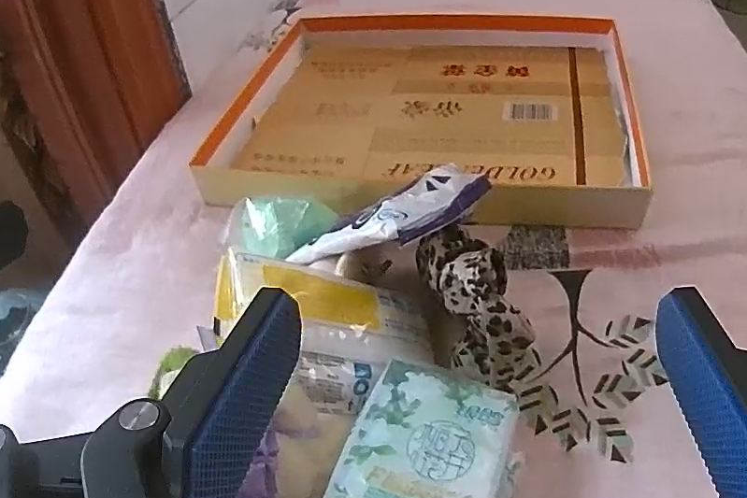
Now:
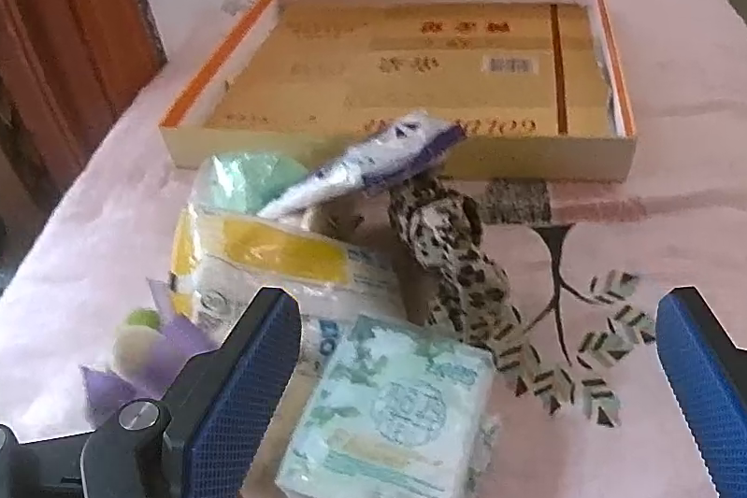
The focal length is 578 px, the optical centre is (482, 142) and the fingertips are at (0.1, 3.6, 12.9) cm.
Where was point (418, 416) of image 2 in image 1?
[450, 455]
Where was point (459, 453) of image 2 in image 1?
[487, 488]
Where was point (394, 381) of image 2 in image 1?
[427, 423]
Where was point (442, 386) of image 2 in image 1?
[471, 427]
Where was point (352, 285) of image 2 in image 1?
[384, 329]
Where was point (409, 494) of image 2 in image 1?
out of view
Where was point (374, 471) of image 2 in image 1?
out of view
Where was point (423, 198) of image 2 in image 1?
[452, 249]
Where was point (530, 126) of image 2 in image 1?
[550, 174]
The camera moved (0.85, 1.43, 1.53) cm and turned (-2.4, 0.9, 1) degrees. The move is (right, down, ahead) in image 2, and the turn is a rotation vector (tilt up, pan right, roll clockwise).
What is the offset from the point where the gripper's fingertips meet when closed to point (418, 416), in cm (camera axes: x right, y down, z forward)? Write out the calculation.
Same point in image 1: (450, 455)
Lens distortion: too large to triangulate
Depth by eye ≈ 17.3 cm
Right of the camera ≈ -2.1 cm
Down from the camera ≈ 9.0 cm
Offset = (right, down, depth) - fingertips = (-2.1, 9.0, 17.3) - (0.1, 3.6, 12.9) = (-2.2, 5.4, 4.4) cm
Would the fingertips close on that exact spot? no
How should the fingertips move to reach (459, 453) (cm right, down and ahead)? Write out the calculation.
Same point in image 1: (487, 488)
Lens distortion: too large to triangulate
Depth by eye ≈ 16.4 cm
Right of the camera ≈ -0.7 cm
Down from the camera ≈ 9.9 cm
Offset = (right, down, depth) - fingertips = (-0.7, 9.9, 16.4) - (0.1, 3.6, 12.9) = (-0.8, 6.3, 3.5) cm
Would the fingertips close on that exact spot? no
